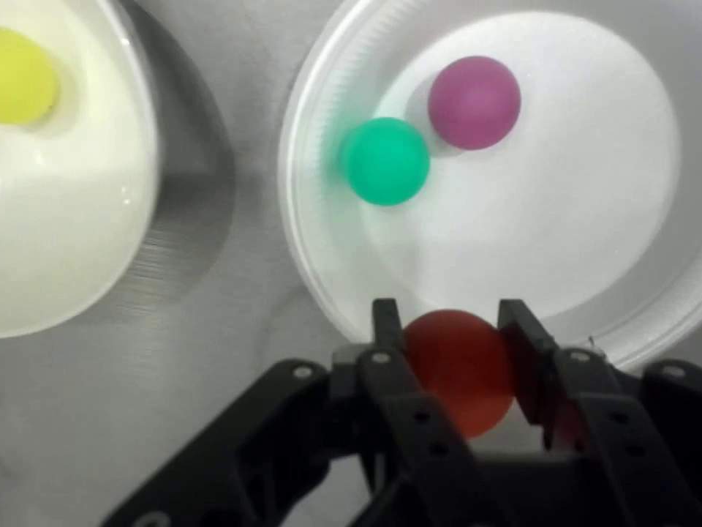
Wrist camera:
> What distance separates pixel 545,414 from pixel 423,240 (m)?
approx. 0.163 metres
> how far away is pixel 409,112 from pixel 131,180
In m, please.
approx. 0.137 metres
> Compare the depth of pixel 423,240 and pixel 107,485; which is closer to the camera?
pixel 423,240
> How far from the camera would you say pixel 131,180 is (m)?
approx. 0.253 metres
> From the camera, how far is pixel 409,112 (m)?
approx. 0.261 metres
